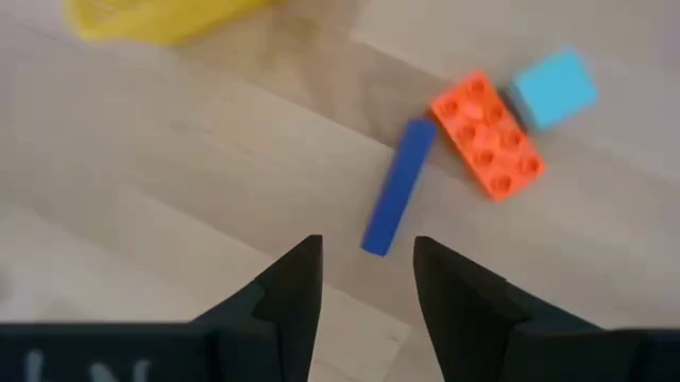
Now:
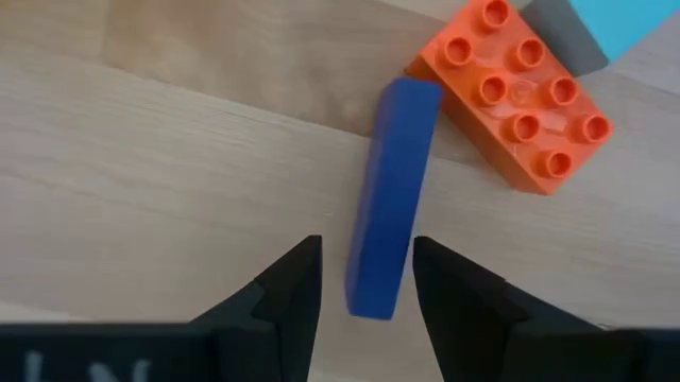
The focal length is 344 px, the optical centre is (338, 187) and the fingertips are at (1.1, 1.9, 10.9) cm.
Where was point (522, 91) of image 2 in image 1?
[488, 137]
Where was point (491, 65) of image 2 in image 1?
[471, 119]
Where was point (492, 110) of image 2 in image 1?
[468, 146]
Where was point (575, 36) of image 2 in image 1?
[524, 108]
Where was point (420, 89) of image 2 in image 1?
[422, 128]
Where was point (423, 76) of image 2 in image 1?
[432, 119]
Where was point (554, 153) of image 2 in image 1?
[501, 177]
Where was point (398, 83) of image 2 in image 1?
[412, 121]
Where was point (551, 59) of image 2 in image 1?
[510, 120]
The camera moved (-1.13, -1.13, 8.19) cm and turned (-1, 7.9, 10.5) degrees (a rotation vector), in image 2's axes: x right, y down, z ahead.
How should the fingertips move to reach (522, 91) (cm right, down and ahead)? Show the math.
In image 1: (488, 137)
Lens distortion: small
Without the rotation = (488, 137) rotated by (1, -7.9, -10.5) degrees = (424, 112)
Shift in x = 424 - 522 = -98 px
Pixels from centre = 424 - 338 = 86 px
Depth = (focal length * move right - pixels from centre * move ahead) / shift = (344 * (-1.13) - 86 * 8.19) / (-98) = (-388.72 - 704.34) / (-98) = -1093.06 / (-98) = 11.2 cm
Right of the camera = (x - centre x) * depth / focal length = (522 - 338) * 11.2 / 344 = 6.0 cm
Down from the camera = (y - centre y) * depth / focal length = (91 - 187) * 11.2 / 344 = -3.1 cm
Offset = (right, down, depth) - fingertips = (6.0, -3.1, 11.2) - (1.1, 1.9, 10.9) = (4.9, -5.0, 0.3) cm
If I closed now, would that point be between the fingertips? no
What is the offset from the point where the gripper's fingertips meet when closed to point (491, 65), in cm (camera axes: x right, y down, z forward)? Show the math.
In image 1: (471, 119)
Lens distortion: small
Without the rotation = (471, 119) rotated by (1, -7.9, -10.5) degrees = (405, 97)
Shift in x = 405 - 491 = -86 px
Pixels from centre = 405 - 338 = 67 px
Depth = (focal length * move right - pixels from centre * move ahead) / shift = (344 * (-1.13) - 67 * 8.19) / (-86) = (-388.72 - 548.73) / (-86) = -937.45 / (-86) = 10.9 cm
Right of the camera = (x - centre x) * depth / focal length = (491 - 338) * 10.9 / 344 = 4.8 cm
Down from the camera = (y - centre y) * depth / focal length = (65 - 187) * 10.9 / 344 = -3.9 cm
Offset = (right, down, depth) - fingertips = (4.8, -3.9, 10.9) - (1.1, 1.9, 10.9) = (3.7, -5.8, 0.0) cm
If I closed now, would that point be between the fingertips? no
